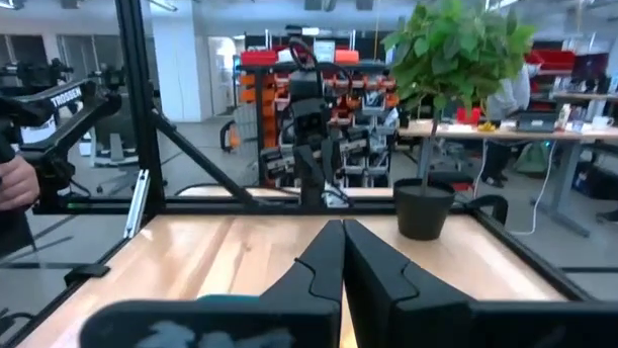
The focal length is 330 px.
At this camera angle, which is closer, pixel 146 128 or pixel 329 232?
pixel 329 232

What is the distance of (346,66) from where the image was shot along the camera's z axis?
6.751 ft

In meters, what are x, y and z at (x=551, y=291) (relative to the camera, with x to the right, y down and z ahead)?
(0.357, 0.173, 0.476)

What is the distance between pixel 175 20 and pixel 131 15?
453.2cm

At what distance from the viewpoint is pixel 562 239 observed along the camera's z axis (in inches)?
89.06

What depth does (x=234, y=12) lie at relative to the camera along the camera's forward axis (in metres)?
4.541

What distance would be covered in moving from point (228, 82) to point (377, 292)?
5021 millimetres

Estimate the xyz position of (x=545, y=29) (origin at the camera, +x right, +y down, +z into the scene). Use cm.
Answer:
(319.0, -194.2, 438.9)

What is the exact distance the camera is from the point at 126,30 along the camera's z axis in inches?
24.77

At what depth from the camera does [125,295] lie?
1.520ft

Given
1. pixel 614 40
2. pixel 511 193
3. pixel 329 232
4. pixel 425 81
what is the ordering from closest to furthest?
1. pixel 329 232
2. pixel 425 81
3. pixel 511 193
4. pixel 614 40

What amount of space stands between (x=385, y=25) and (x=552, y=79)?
2119 mm

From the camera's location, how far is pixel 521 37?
485 mm

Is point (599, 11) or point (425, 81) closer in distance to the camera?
point (425, 81)

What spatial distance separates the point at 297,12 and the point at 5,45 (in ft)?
11.981

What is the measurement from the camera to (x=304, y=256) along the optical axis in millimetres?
76

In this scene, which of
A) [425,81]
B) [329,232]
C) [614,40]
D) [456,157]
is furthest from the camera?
[614,40]

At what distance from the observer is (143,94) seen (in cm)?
65.9

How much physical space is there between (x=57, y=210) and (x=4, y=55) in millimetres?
4779

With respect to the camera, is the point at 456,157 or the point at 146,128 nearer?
the point at 146,128

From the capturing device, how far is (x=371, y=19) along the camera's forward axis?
4.503 metres

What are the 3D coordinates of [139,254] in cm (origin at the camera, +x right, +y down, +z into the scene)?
(-29.8, 14.1, 57.1)

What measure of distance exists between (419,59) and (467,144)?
3192mm
